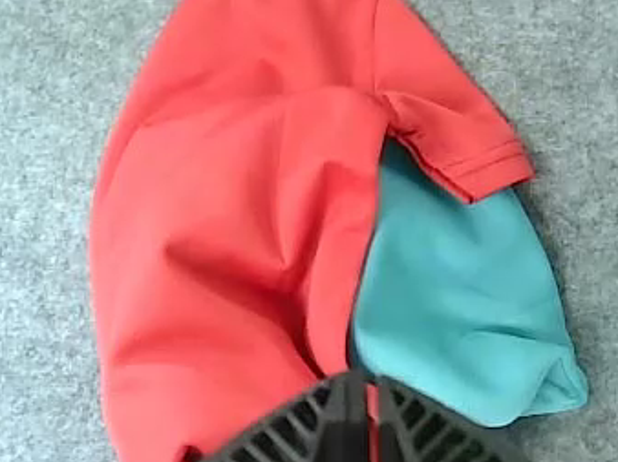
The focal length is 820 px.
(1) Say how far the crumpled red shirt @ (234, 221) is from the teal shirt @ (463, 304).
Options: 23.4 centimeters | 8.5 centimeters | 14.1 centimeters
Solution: 8.5 centimeters
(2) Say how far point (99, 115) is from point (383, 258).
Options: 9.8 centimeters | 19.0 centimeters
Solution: 19.0 centimeters
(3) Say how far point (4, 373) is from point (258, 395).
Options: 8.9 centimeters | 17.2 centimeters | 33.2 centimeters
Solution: 17.2 centimeters
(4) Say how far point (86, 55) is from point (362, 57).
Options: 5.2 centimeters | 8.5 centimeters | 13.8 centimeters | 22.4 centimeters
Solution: 13.8 centimeters
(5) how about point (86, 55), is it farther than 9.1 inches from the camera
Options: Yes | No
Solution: Yes
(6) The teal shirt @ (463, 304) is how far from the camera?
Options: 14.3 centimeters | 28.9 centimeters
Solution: 28.9 centimeters
